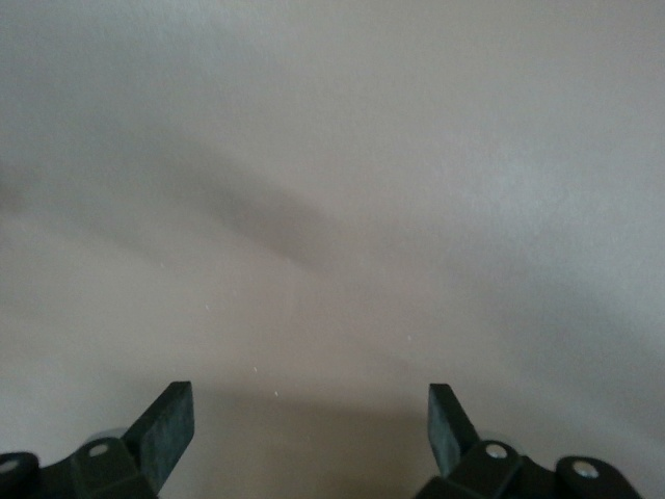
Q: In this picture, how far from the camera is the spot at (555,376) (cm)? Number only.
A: 29.7
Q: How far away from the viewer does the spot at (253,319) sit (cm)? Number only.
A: 29.0
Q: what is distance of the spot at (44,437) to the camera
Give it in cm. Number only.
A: 32.7
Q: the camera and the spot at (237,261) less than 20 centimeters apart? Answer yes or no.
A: no
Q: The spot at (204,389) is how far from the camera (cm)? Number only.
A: 30.9
